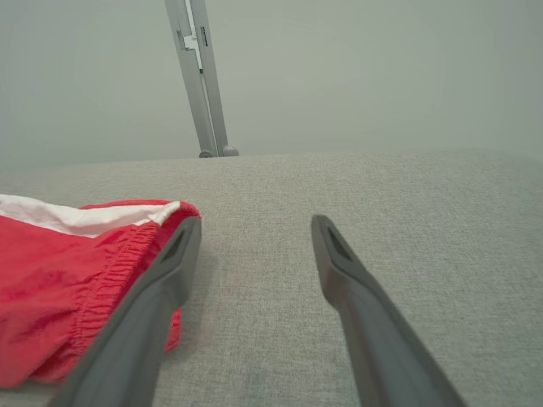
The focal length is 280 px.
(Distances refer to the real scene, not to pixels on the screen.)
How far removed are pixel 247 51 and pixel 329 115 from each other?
227 millimetres

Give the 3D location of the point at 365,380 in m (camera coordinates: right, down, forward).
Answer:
(0.021, 0.039, 0.063)

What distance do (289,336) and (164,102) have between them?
0.61 metres

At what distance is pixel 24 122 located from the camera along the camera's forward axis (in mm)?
664

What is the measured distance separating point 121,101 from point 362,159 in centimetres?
57.2

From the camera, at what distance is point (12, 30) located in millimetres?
536

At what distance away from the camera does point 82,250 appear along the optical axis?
0.568 ft

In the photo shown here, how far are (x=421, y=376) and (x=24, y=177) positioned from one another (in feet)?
1.67

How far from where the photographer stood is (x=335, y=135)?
0.67 meters

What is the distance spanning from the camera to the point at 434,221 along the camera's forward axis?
9.73 inches

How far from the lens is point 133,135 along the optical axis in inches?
26.70

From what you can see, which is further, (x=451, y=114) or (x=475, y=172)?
(x=451, y=114)

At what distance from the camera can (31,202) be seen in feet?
0.75

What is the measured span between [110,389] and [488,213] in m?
0.30

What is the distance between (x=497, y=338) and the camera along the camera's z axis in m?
0.17

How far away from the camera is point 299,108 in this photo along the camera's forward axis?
2.092 feet

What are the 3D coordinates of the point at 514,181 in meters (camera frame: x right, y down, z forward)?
(0.248, -0.022, 0.301)

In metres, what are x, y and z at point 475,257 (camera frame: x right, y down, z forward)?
(0.148, 0.039, 0.214)

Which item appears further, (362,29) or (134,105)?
(134,105)

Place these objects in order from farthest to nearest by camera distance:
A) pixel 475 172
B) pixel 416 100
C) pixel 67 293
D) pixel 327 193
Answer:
pixel 416 100, pixel 475 172, pixel 327 193, pixel 67 293

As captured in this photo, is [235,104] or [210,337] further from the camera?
[235,104]

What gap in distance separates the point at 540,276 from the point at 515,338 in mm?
63

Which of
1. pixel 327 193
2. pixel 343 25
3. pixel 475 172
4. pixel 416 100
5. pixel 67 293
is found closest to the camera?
pixel 67 293
